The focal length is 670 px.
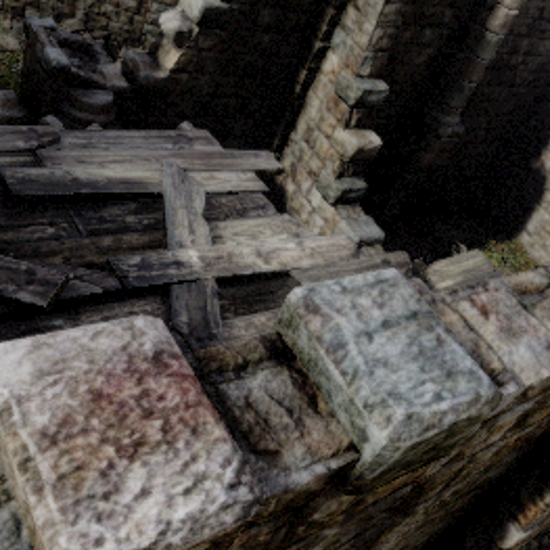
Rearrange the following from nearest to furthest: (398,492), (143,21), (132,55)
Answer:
(398,492) → (132,55) → (143,21)

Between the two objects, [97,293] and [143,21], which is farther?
[143,21]

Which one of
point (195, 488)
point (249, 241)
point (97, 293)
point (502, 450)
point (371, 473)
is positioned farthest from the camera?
point (249, 241)

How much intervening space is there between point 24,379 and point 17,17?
22.3m

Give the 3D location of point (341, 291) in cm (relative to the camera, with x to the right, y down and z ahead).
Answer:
(28, 7, 271)

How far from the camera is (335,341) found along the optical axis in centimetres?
251

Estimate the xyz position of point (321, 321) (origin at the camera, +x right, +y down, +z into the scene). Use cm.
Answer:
(19, 18, 257)

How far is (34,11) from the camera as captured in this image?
2125 cm

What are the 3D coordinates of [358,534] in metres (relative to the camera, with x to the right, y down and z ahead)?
(0.45, 1.38, 3.46)

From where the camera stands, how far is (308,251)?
20.7 feet

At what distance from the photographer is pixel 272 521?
2.40m

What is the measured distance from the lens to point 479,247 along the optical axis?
20.0 m

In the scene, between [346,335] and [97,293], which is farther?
[97,293]

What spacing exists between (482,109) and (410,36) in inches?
175

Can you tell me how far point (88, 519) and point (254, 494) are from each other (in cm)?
47

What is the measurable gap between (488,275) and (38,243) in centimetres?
1382

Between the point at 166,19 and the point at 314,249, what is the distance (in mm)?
7462

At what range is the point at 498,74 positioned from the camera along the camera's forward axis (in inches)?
694

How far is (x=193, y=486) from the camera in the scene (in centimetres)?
191

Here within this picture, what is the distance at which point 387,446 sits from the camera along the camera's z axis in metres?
2.30

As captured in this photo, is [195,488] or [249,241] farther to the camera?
[249,241]

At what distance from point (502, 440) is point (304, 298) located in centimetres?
182

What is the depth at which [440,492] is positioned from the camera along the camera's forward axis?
12.7 feet
